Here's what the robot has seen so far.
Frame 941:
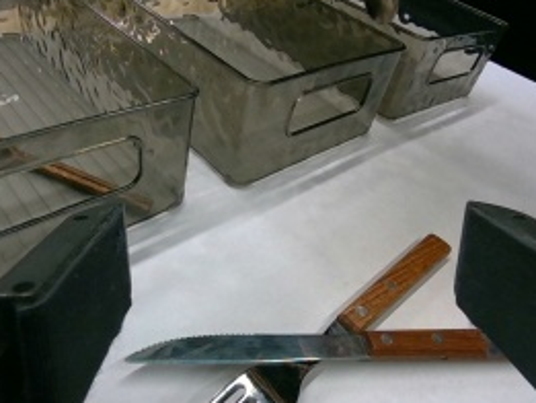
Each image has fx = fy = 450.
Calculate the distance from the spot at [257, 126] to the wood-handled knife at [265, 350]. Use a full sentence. The distance of the spot at [257, 126] from the wood-handled knife at [265, 350] is about 127 mm.
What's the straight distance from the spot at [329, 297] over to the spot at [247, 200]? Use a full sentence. The segment joining the spot at [329, 297] and the spot at [247, 200] has a length of 81 mm.
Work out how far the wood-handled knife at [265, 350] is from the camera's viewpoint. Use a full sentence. The wood-handled knife at [265, 350] appears at a camera distance of 195 mm.
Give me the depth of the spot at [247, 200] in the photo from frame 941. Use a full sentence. The camera sees the spot at [247, 200] in the photo from frame 941 at a depth of 282 mm.
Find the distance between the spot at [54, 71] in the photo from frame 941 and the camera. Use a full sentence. The spot at [54, 71] in the photo from frame 941 appears at a camera distance of 347 mm.
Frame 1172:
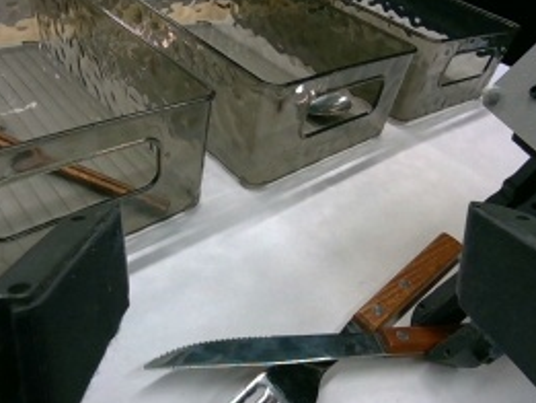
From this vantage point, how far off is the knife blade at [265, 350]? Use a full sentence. The knife blade at [265, 350] appears at a camera distance of 196 mm.
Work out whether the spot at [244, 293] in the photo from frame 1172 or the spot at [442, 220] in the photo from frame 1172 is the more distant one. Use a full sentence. Out of the spot at [244, 293] in the photo from frame 1172 and the spot at [442, 220] in the photo from frame 1172, the one further from the camera is the spot at [442, 220] in the photo from frame 1172.
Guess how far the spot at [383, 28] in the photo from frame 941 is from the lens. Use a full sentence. The camera is separated from the spot at [383, 28] in the photo from frame 941 by 354 mm.
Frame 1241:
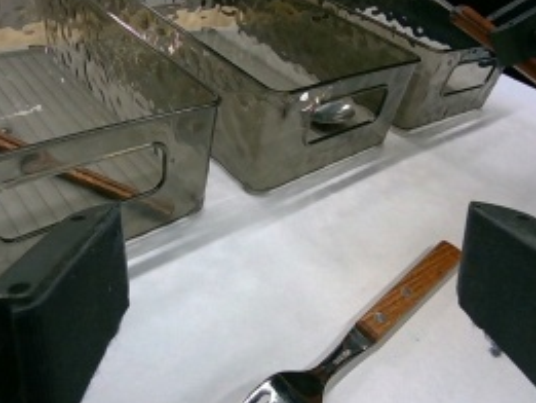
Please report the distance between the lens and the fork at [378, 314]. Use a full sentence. From the lens, the fork at [378, 314] is about 227 mm away.
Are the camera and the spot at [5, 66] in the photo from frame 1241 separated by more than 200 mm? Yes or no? yes
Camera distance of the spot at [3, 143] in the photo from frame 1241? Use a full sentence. In camera coordinates, the spot at [3, 143] in the photo from frame 1241 has a depth of 274 mm.
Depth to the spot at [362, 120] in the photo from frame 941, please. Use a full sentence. The depth of the spot at [362, 120] in the photo from frame 941 is 346 mm.
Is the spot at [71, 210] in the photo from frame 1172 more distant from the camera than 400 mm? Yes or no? no
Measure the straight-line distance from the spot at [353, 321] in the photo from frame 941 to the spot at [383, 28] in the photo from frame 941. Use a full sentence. A string stretched from the spot at [353, 321] in the photo from frame 941 to the spot at [383, 28] in the photo from frame 941 would measure 244 mm.
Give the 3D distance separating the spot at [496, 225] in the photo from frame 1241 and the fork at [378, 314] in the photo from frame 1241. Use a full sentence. Measured point to point, the spot at [496, 225] in the photo from frame 1241 and the fork at [378, 314] in the photo from frame 1241 are 151 mm apart.
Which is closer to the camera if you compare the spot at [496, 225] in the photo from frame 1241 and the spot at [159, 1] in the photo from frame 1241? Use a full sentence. Of the spot at [496, 225] in the photo from frame 1241 and the spot at [159, 1] in the photo from frame 1241, the camera is closer to the spot at [496, 225] in the photo from frame 1241.
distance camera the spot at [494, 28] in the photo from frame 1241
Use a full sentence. The spot at [494, 28] in the photo from frame 1241 sits 254 mm from the camera.
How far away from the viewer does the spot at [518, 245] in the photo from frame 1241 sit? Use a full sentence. The camera sees the spot at [518, 245] in the photo from frame 1241 at a depth of 81 mm.
